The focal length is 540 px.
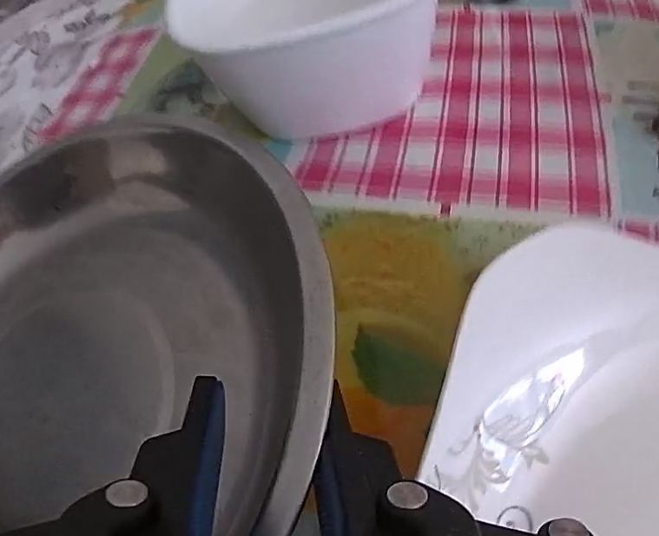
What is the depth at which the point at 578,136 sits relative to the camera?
0.190 m

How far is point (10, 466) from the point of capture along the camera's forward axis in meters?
0.164

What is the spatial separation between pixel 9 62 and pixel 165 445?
0.393 meters

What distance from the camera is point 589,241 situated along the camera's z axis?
0.133 metres

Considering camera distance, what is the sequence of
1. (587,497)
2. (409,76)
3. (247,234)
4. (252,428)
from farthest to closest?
(409,76) > (247,234) > (252,428) > (587,497)

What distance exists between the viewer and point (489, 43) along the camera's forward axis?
227mm

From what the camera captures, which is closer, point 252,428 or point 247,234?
point 252,428

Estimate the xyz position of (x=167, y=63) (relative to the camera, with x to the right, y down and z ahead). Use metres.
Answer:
(-0.090, -0.116, 0.276)

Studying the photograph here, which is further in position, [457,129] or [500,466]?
[457,129]

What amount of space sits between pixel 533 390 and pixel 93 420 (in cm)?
14.1

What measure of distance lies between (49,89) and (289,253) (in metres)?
0.258

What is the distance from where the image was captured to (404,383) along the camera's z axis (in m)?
0.159

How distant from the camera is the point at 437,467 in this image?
119 millimetres

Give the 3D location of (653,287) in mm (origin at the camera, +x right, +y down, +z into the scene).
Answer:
(90, 6, 128)

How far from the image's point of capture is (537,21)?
9.04 inches

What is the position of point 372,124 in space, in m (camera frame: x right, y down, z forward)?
(0.019, -0.059, 0.214)

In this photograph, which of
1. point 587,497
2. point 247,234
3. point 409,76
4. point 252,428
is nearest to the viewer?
point 587,497

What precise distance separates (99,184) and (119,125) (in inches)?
1.12

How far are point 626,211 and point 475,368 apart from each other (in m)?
0.093

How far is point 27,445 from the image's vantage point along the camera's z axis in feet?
0.549

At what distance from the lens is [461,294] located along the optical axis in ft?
0.557

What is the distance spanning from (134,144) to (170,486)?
5.78 inches

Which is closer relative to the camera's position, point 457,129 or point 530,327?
point 530,327
